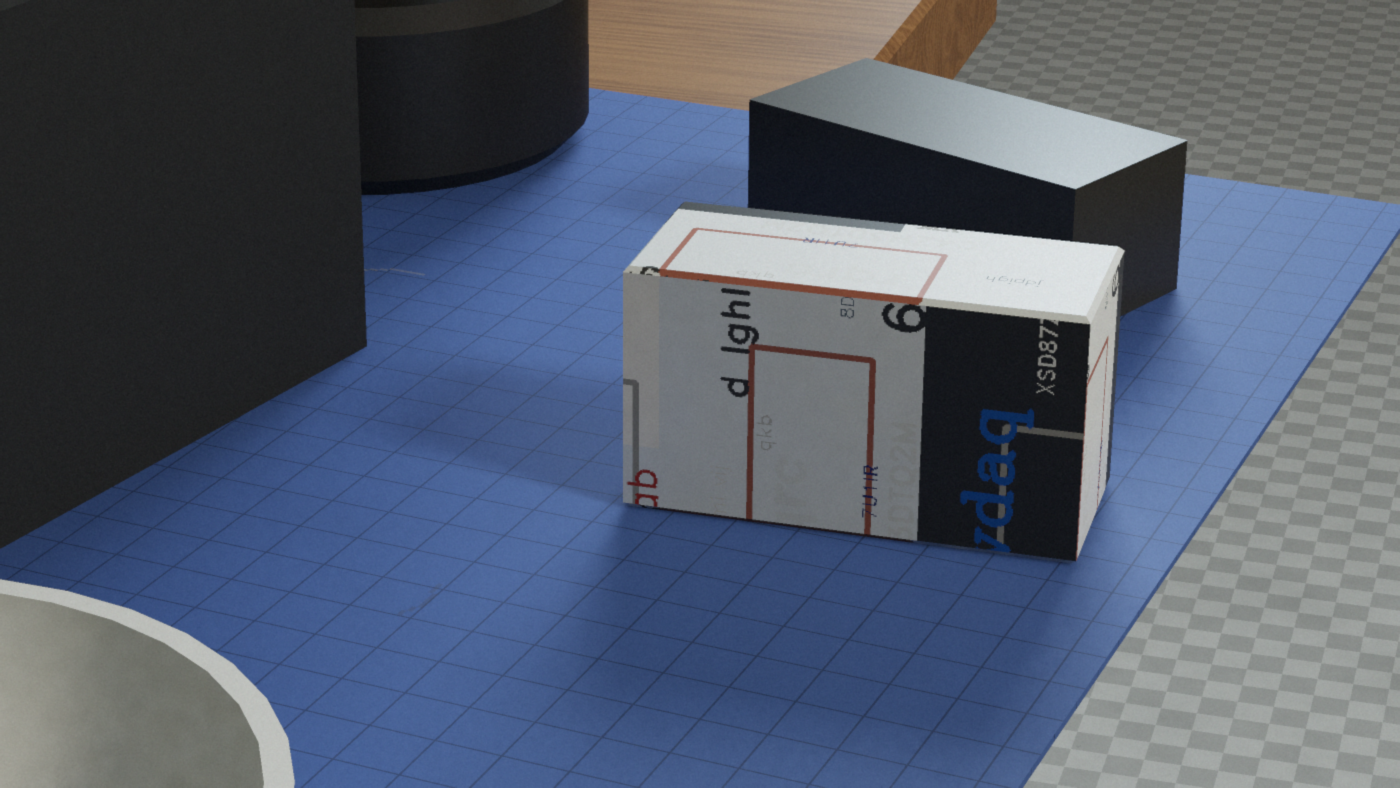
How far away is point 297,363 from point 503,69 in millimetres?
99

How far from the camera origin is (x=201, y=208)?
0.464m

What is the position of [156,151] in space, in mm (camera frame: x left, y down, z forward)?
(77, -35, 452)

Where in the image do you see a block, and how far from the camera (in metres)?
(969, 165), 0.514 metres

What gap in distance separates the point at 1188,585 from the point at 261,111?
1679mm

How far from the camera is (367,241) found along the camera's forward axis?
552 millimetres

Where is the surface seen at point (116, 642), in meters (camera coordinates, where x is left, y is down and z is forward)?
(0.064, 0.027, 0.346)

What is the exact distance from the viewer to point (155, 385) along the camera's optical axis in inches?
18.22

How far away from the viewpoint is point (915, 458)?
1.437 ft

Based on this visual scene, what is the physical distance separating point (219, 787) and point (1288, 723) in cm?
165.2

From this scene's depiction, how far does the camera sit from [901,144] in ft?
1.715

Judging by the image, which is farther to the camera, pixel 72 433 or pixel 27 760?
pixel 72 433

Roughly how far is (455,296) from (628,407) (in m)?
0.089

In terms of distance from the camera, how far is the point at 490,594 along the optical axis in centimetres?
42.9

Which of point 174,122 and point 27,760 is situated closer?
point 27,760

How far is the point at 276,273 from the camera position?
1.585ft

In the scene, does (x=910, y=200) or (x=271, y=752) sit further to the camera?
(x=910, y=200)

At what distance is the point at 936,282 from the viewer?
43.5 cm
